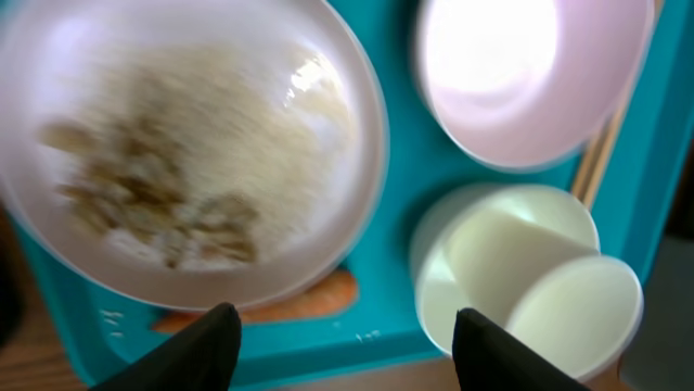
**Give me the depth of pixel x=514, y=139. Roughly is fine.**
Estimated at 20cm.

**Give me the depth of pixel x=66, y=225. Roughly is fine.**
Estimated at 18cm.

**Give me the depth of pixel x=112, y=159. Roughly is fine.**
Estimated at 17cm.

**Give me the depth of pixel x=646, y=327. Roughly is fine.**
Estimated at 31cm.

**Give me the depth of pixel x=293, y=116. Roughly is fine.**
Estimated at 19cm.

